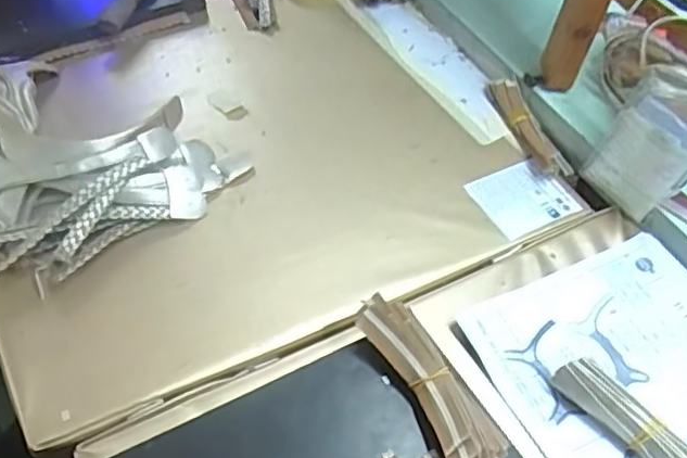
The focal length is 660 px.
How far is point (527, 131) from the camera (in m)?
0.655
